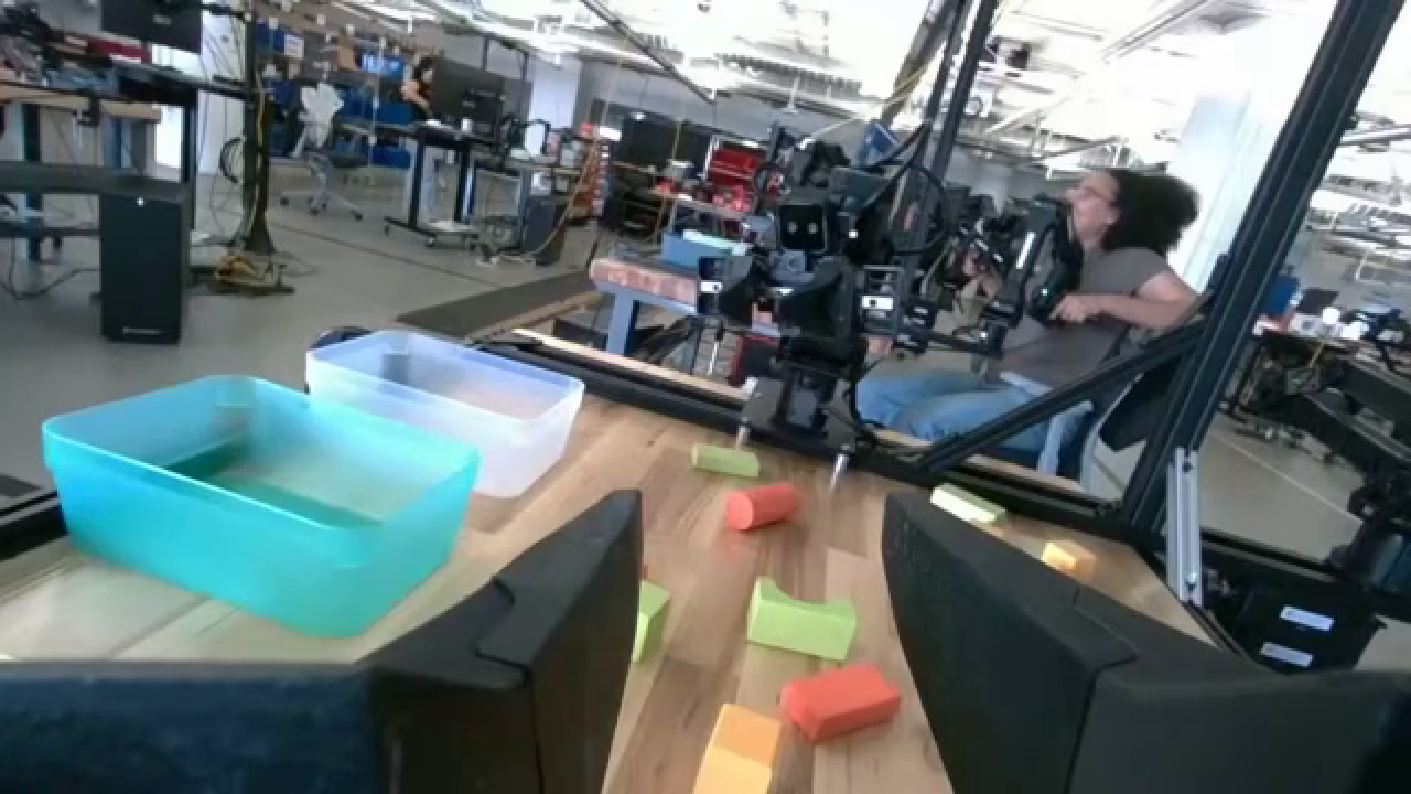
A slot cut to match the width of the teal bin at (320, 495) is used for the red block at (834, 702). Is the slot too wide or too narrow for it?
too wide
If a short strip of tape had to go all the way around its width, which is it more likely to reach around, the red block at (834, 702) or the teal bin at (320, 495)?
the red block
